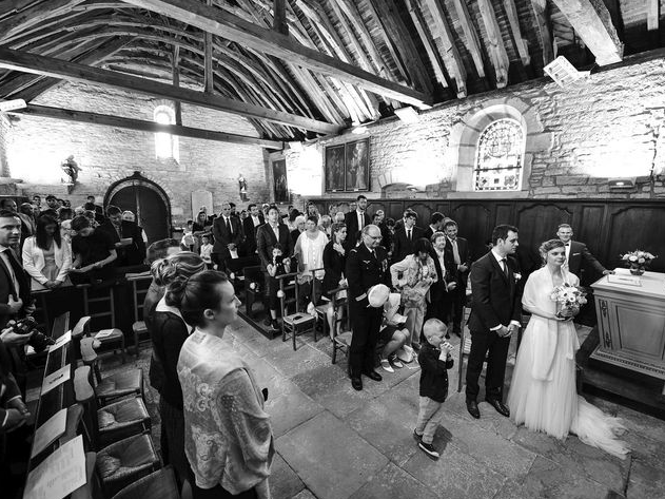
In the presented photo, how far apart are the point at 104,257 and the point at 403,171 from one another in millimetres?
7227

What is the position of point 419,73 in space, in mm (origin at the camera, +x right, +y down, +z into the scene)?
(2113, -4253, 7359)

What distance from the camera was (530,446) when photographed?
2765 mm

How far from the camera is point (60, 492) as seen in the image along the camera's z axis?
1.14 metres

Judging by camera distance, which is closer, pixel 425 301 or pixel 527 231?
pixel 425 301

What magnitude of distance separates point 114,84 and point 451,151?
25.7ft

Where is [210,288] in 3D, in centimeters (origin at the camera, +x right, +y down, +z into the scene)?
(-57, 18, 141)

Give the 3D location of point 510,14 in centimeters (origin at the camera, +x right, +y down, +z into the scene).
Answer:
(314, -415, 538)

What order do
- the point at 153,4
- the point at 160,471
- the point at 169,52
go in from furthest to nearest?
the point at 169,52 → the point at 153,4 → the point at 160,471

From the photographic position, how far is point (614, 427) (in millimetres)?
2946

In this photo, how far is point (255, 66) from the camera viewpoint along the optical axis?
9.64m

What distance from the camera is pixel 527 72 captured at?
6239 millimetres

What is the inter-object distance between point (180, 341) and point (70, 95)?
1340 centimetres

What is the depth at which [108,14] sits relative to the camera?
796cm

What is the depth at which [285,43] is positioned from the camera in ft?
16.7

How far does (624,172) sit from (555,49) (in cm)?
257

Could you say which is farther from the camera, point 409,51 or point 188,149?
point 188,149

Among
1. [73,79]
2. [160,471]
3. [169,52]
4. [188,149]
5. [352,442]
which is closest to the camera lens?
[160,471]

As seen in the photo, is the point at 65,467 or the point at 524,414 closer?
the point at 65,467

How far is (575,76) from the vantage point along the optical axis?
544 cm

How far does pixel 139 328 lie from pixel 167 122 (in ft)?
36.7

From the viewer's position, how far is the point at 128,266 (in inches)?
204

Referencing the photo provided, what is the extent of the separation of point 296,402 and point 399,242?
343 cm
